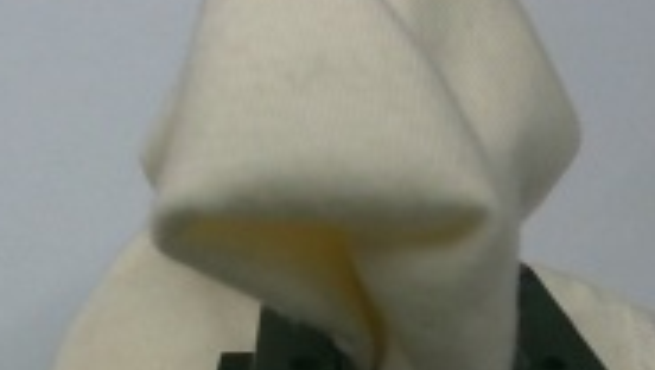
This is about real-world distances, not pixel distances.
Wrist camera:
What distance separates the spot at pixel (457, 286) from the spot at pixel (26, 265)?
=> It's about 19.3 cm.
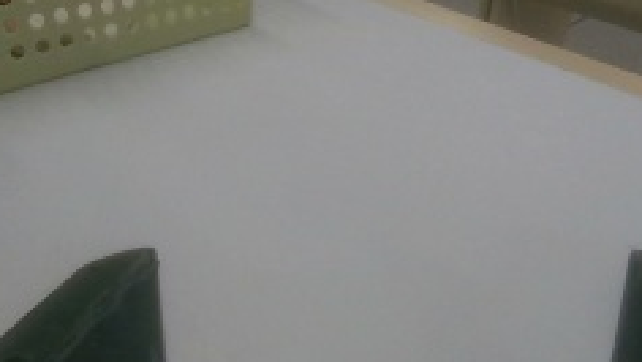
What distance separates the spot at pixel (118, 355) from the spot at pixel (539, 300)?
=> It's about 19.7 cm.
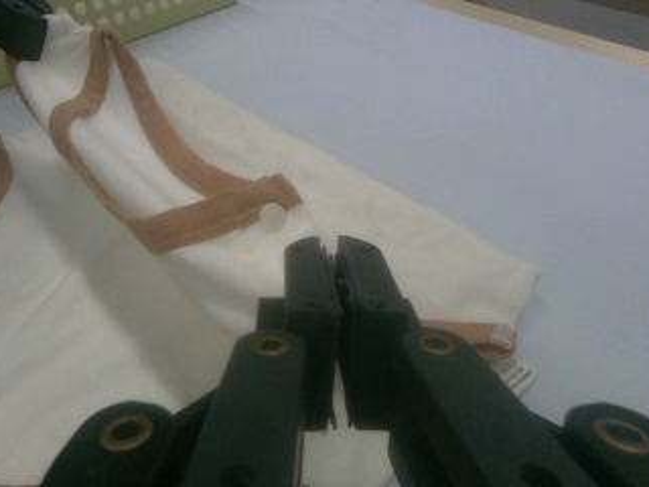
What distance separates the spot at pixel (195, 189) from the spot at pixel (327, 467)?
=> It's about 11.8 cm.
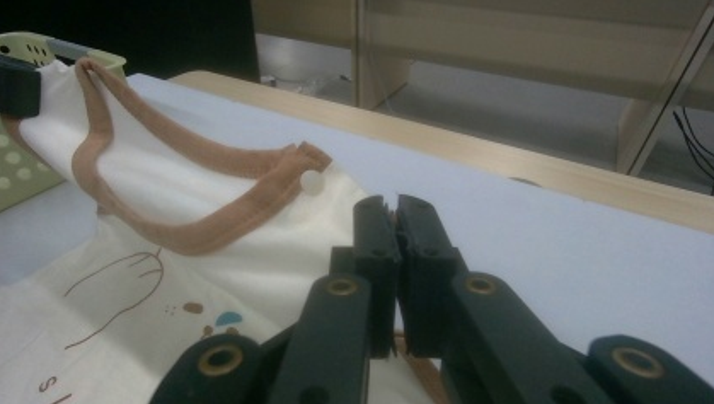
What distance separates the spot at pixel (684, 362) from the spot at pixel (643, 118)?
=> It's about 154.6 cm.
